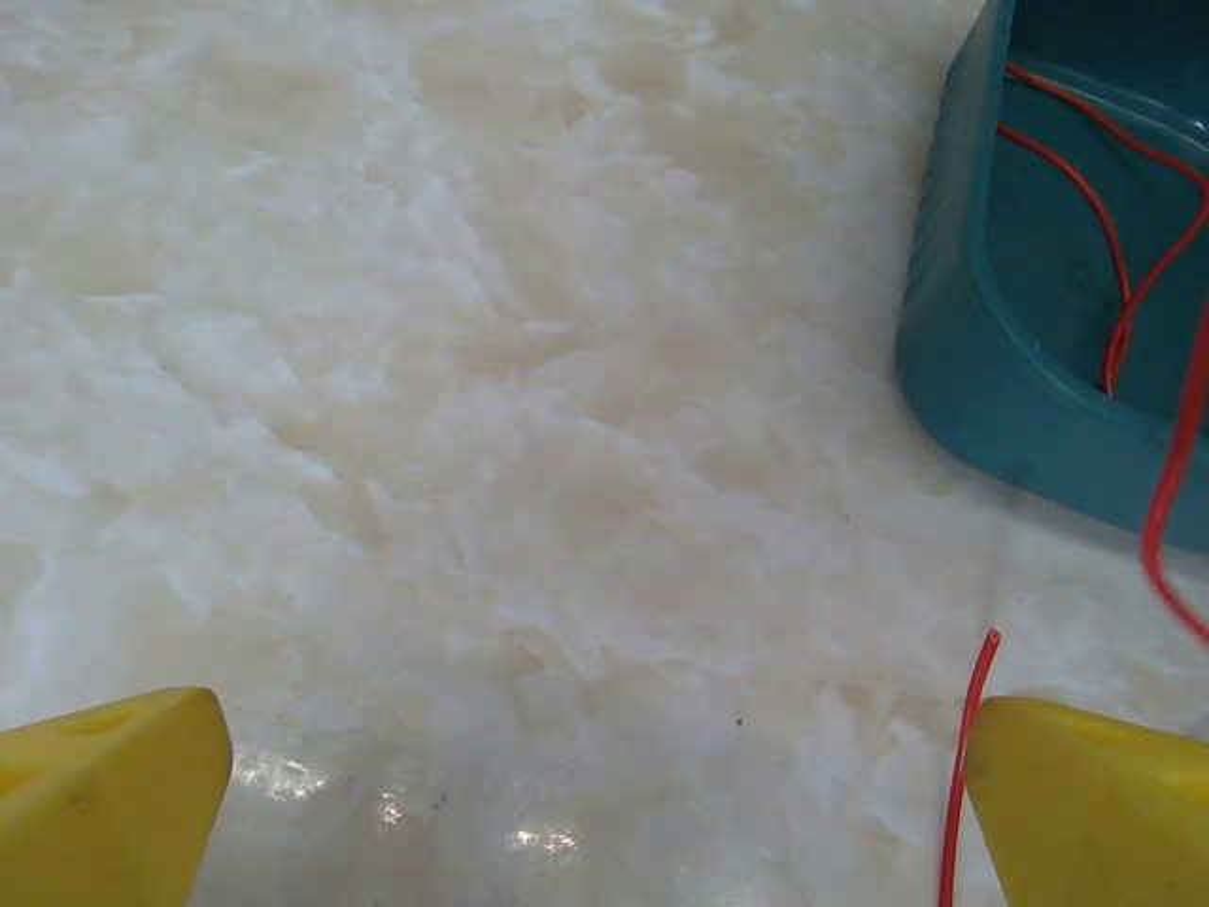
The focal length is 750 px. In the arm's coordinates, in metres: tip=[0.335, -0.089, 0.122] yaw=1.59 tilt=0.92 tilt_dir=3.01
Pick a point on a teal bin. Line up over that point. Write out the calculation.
Teal bin: pixel (1002, 382)
Where the gripper would land: (511, 774)
Error right in the picture ≈ 0.123 m
Error up in the picture ≈ 0.099 m
Picture right, in the arm's axes = (cos(yaw), sin(yaw)) = (cos(1.59), sin(1.59)) = (-0.019, 1.000)
Picture up, in the arm's axes = (-sin(yaw), cos(yaw)) = (-1.000, -0.019)
Move = error right × picture right + error up × picture up = 0.123 × (-0.019, 1.000) + 0.099 × (-1.000, -0.019) = (-0.101, 0.121) m
New position = tip + move = (0.335, -0.089) + (-0.101, 0.121) = (0.234, 0.032) m
Distance to move = √((-0.101)² + 0.121²) = 0.158 m
Lined up already (within 0.02 m)? 0.158 ≥ 0.02, so no
